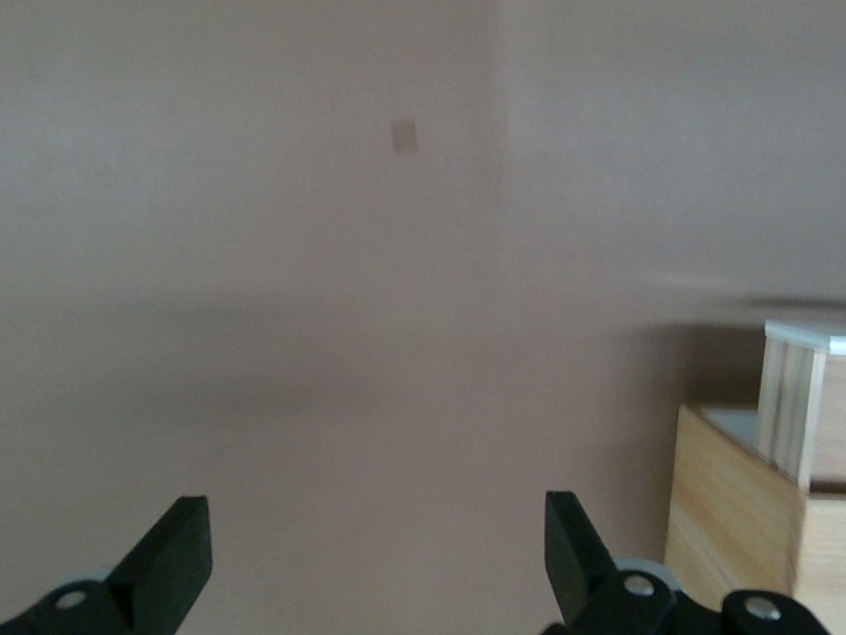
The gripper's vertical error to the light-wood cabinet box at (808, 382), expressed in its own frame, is 2.6 centimeters down.
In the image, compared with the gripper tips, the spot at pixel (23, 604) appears lower.
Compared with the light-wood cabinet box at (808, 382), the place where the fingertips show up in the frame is lower.
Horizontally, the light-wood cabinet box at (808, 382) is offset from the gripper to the right.
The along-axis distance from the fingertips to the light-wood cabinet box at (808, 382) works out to 24.3 centimeters.
